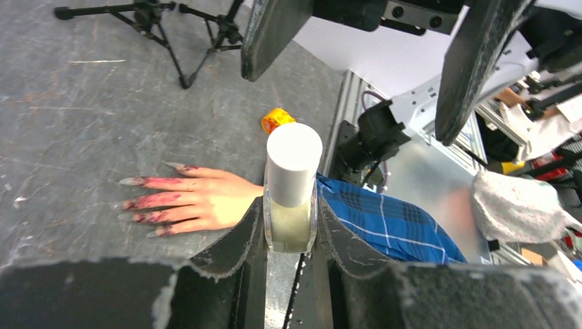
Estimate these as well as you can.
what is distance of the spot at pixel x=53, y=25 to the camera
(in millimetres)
It's roughly 411 mm from the lens.
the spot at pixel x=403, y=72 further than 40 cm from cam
yes
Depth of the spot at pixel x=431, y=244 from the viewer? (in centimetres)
I'd say 52.5 cm.
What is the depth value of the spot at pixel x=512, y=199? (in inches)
I'd estimate 27.9 in.
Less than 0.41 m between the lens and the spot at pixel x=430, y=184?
no
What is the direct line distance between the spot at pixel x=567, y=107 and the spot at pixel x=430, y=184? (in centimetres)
92.3 cm
